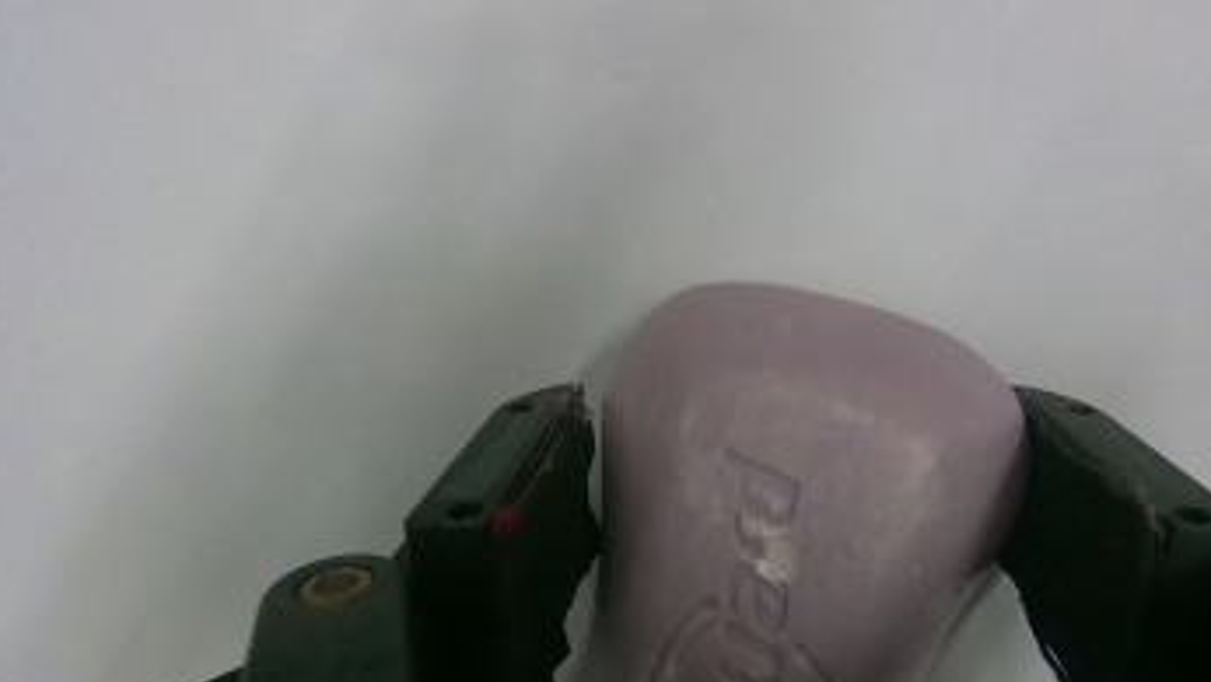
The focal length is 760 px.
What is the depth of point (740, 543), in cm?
8.0
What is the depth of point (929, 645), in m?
0.085
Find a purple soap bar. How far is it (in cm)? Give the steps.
Pixel: (817, 428)
Edge pixels: (608, 553), (939, 641)
Span in pixels = √((939 - 608)² + (641 - 553)²) = 342 px
Actual span ≈ 3.8 cm
Distance from the camera = focal length × actual span / span in pixels = 760 × 3.8 / 342 = 8.4 cm
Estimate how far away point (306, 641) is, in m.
0.060
